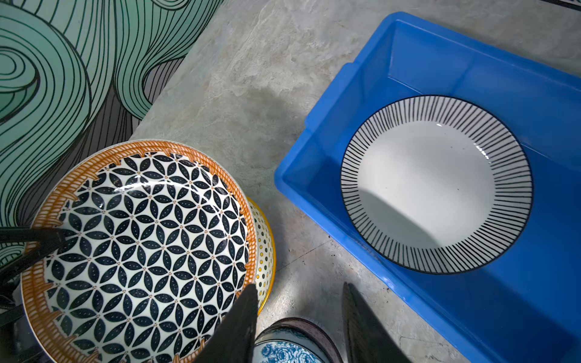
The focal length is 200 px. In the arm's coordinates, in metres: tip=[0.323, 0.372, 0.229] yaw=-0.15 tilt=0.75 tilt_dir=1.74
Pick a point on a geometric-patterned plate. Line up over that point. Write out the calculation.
Geometric-patterned plate: at (436, 177)
Spot straight below the gripper: (338, 251)
Offset right in the picture ~ 0.132 m
Offset up in the picture ~ 0.091 m
Picture right, in the arm's axes = (cos(yaw), sin(yaw)) = (cos(-0.15), sin(-0.15)) = (0.989, -0.149)
Picture up, in the arm's axes = (-sin(yaw), cos(yaw)) = (0.149, 0.989)
Move = offset right * picture right + offset up * picture up = 0.132 * (0.989, -0.149) + 0.091 * (0.149, 0.989) = (0.144, 0.070) m
New position = tip + move = (0.323, 0.372) + (0.144, 0.070) = (0.467, 0.442) m
Distance to move = sqrt(0.144**2 + 0.070**2) = 0.160 m
Already lined up (within 0.02 m)? 0.160 >= 0.02, so no
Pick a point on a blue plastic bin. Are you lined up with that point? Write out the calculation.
Blue plastic bin: at (505, 309)
Spot straight below the gripper: (338, 251)
Offset right in the picture ~ 0.185 m
Offset up in the picture ~ -0.055 m
Picture right, in the arm's axes = (cos(yaw), sin(yaw)) = (cos(-0.15), sin(-0.15)) = (0.989, -0.149)
Picture up, in the arm's axes = (-sin(yaw), cos(yaw)) = (0.149, 0.989)
Move = offset right * picture right + offset up * picture up = 0.185 * (0.989, -0.149) + (-0.055) * (0.149, 0.989) = (0.175, -0.082) m
New position = tip + move = (0.323, 0.372) + (0.175, -0.082) = (0.498, 0.290) m
Distance to move = sqrt(0.175**2 + (-0.082)**2) = 0.193 m
Lined up (within 0.02 m)? 0.193 >= 0.02, so no
